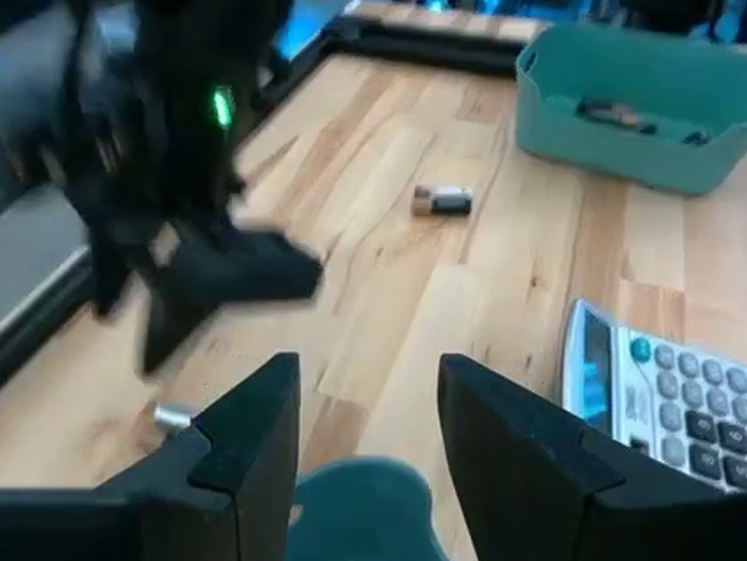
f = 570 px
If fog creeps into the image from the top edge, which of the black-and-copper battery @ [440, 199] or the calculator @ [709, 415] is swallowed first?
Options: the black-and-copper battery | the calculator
the black-and-copper battery
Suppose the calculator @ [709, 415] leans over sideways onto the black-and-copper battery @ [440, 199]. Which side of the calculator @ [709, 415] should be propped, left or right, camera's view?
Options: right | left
left
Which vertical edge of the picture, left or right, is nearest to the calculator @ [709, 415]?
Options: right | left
right
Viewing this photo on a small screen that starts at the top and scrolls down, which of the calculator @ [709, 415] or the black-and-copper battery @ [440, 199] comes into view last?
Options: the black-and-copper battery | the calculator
the calculator
